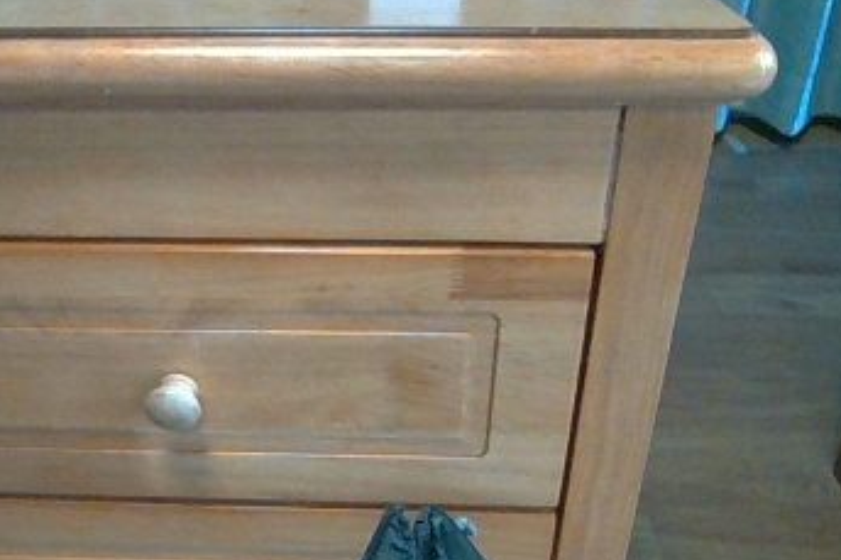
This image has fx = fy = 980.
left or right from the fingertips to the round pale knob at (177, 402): left
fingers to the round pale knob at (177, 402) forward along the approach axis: 290 mm
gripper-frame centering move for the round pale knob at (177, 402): left 71 mm, down 189 mm
